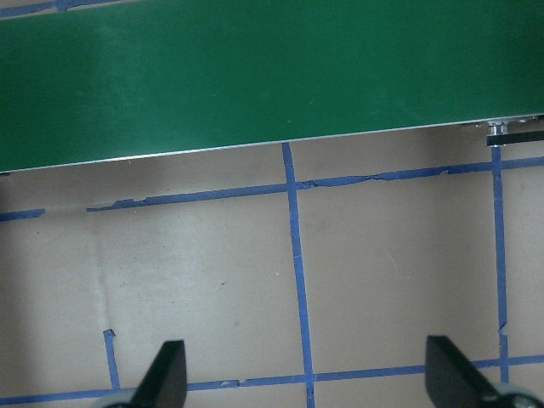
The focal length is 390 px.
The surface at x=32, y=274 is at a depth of 19.4 in.
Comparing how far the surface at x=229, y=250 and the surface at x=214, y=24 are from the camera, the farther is the surface at x=229, y=250.
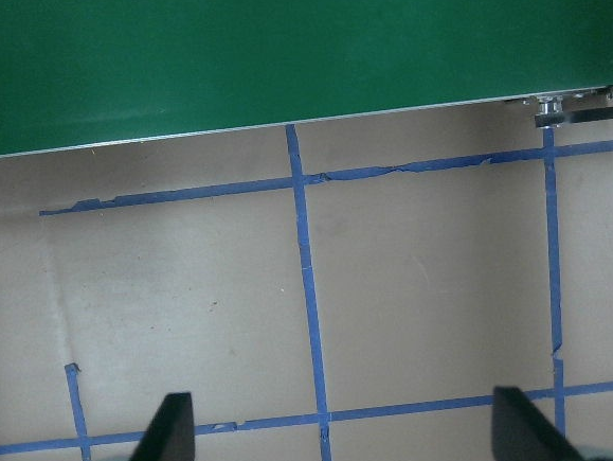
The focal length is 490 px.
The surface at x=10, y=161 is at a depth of 18.3 in.
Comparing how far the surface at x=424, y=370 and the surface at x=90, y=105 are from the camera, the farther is the surface at x=424, y=370.
